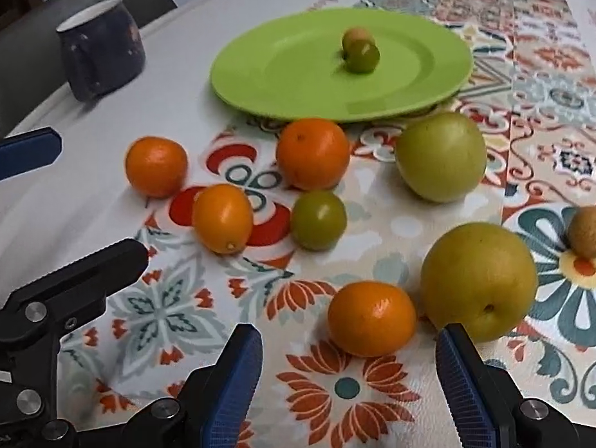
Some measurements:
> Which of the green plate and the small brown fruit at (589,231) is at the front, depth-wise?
The small brown fruit
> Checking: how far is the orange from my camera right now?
Approximately 7.3 inches
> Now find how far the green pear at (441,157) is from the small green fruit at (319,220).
Approximately 2.6 inches
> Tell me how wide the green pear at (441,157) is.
Approximately 1.9 inches
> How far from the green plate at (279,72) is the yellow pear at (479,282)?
Approximately 10.3 inches
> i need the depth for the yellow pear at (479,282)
Approximately 5.4 inches
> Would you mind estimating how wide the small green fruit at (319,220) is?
Approximately 1.1 inches
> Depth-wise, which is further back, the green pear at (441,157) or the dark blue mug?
The dark blue mug
